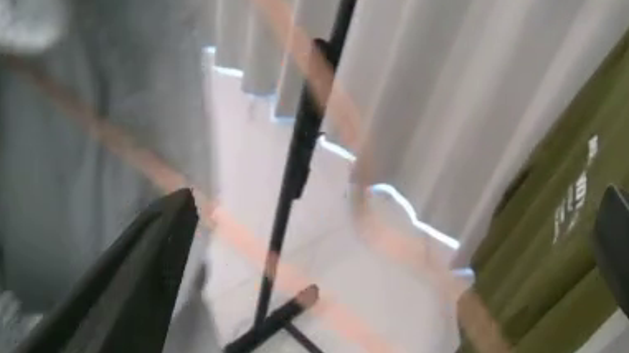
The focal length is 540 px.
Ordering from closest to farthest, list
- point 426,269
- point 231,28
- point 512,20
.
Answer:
1. point 512,20
2. point 426,269
3. point 231,28

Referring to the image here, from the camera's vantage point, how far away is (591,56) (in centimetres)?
109.4

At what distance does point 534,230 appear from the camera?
0.647 meters

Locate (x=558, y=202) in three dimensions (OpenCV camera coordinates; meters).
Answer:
(0.289, 0.030, 0.606)

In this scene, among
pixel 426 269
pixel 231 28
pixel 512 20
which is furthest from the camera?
pixel 231 28

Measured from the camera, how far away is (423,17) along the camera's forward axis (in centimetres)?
136.1

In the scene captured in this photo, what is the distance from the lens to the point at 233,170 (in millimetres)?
1619

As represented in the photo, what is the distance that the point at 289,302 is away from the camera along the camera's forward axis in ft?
4.181

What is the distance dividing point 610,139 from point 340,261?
38.51 inches

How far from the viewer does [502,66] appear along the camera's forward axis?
1258 millimetres

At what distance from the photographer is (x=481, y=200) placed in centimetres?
142.9

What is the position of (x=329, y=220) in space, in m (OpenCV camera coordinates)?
(0.046, 0.128, 1.552)

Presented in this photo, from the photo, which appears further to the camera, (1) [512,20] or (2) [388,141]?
(2) [388,141]

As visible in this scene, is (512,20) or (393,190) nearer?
(512,20)

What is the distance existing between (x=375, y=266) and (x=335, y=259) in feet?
0.369

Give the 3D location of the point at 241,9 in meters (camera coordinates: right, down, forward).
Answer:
(-0.229, -0.538, 1.778)

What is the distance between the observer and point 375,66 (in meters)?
1.533

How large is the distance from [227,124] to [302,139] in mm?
976

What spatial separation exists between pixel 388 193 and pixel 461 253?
1.005ft

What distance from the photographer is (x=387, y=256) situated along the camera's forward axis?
4.903ft

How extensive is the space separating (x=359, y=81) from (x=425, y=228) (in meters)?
0.484

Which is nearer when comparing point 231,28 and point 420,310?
point 420,310

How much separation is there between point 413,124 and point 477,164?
8.76 inches
